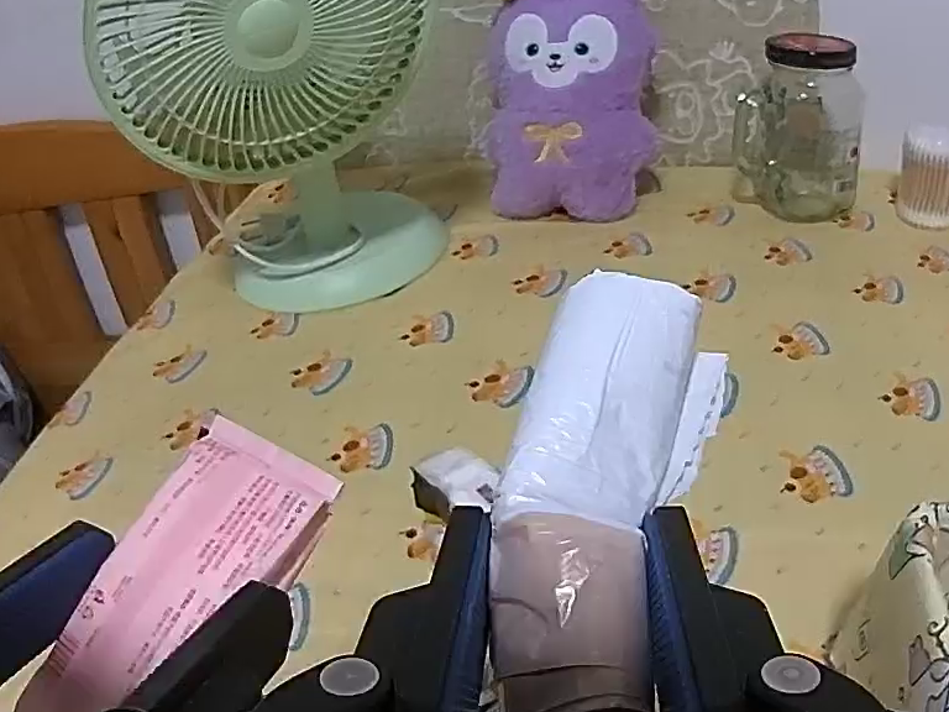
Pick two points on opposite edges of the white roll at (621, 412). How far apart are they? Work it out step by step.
Actual size ≈ 2.6 cm
Endpoints: (530, 388), (677, 428)
Apparent size = sqrt((677 - 530)^2 + (428 - 388)^2) = 152 px
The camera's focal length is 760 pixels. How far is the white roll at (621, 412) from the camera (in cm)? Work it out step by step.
Depth = focal length * actual size / apparent size = 760 * 2.6 / 152 = 13.0 cm
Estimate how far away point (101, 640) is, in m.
0.120
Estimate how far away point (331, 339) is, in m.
0.490
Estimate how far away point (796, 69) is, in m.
0.522
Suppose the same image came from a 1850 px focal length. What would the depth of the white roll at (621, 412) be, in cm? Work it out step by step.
Depth = focal length * actual size / apparent size = 1850 * 2.6 / 152 = 31.6 cm
